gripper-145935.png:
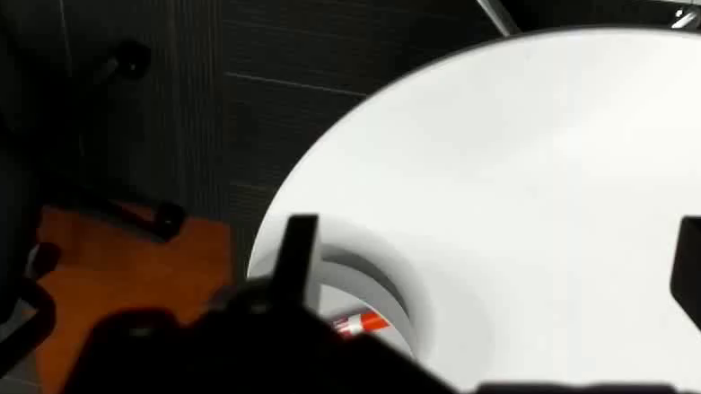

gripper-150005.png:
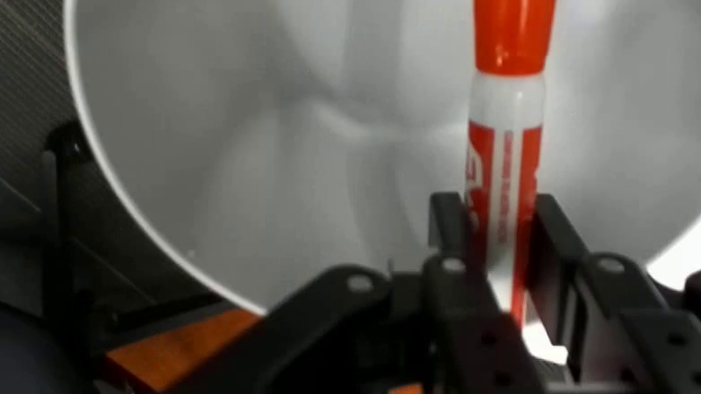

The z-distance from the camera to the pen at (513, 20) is 12.9cm.
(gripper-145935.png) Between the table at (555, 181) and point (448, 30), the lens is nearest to the table at (555, 181).
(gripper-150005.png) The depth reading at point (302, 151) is 21.7cm.
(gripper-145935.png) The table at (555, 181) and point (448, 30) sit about 75.9cm from each other.
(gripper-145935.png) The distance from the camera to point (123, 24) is 133.8cm.
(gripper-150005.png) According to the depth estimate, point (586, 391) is 9.6cm from the camera.
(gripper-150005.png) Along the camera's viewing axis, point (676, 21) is 18.1cm out.
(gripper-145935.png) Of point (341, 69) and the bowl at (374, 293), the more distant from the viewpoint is point (341, 69).
